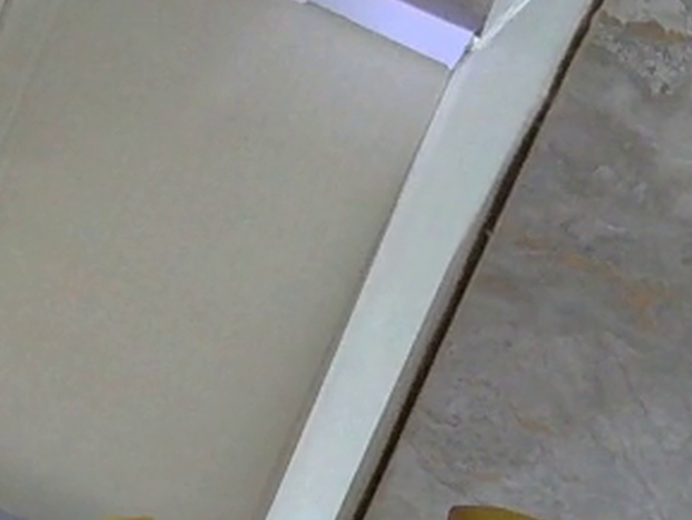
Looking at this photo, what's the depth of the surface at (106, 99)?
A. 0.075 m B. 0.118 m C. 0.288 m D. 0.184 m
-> C
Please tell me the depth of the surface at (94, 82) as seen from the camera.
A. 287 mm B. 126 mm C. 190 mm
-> A
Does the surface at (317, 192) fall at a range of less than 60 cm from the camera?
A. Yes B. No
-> A
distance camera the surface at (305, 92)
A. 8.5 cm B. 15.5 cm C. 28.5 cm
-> C
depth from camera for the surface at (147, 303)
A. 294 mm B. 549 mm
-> A
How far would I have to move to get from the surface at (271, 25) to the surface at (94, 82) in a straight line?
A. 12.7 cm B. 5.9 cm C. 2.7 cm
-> B
